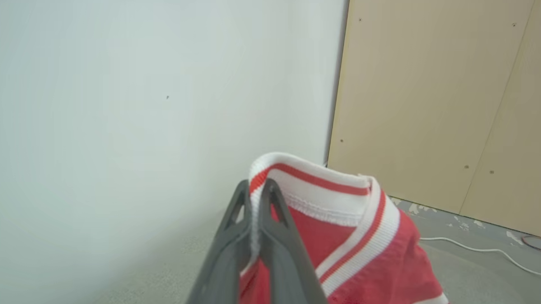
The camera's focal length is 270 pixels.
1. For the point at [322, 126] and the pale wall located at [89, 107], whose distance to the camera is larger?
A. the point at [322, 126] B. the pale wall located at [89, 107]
A.
